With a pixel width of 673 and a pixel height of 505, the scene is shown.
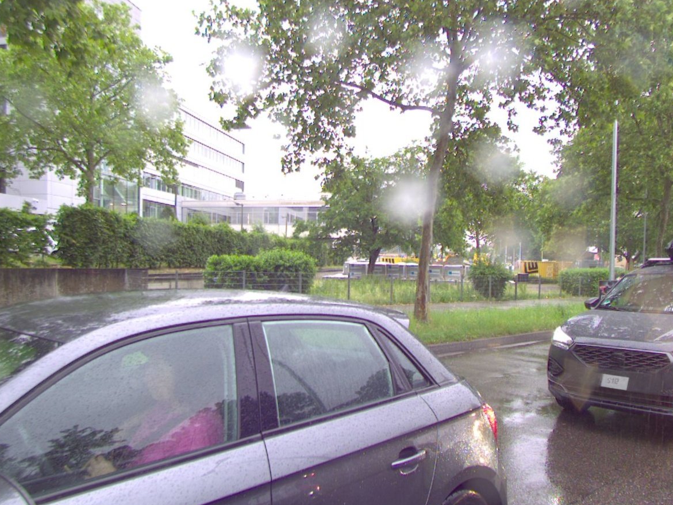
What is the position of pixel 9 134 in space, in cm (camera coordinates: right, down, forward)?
(-1677, -583, 2880)

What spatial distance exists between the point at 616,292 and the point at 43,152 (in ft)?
107

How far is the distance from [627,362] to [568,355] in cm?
58

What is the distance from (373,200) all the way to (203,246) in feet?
46.4

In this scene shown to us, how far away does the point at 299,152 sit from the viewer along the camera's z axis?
14473mm

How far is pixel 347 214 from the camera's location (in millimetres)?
32939

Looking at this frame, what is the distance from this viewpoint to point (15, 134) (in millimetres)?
27195

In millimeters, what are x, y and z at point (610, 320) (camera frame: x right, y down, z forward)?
(2799, 672, 5948)

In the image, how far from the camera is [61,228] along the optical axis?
55.9ft

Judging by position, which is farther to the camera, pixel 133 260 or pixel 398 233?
pixel 398 233

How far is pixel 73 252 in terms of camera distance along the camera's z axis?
55.9ft

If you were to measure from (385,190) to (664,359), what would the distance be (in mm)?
29910

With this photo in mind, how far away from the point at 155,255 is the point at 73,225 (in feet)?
15.0

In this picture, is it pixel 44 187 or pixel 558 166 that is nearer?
pixel 558 166

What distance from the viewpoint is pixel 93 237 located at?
57.6 ft

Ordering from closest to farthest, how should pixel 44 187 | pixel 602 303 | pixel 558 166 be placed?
pixel 602 303 → pixel 558 166 → pixel 44 187

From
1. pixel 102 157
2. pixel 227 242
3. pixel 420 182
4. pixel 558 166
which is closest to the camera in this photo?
pixel 420 182

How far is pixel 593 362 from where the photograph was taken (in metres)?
5.65

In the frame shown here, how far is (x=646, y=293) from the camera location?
7557 mm

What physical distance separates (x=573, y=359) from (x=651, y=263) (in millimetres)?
2479

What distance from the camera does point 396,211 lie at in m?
33.1

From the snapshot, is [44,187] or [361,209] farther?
[44,187]

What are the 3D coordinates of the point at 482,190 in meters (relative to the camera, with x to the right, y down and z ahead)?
(4.31, -1.75, 17.17)
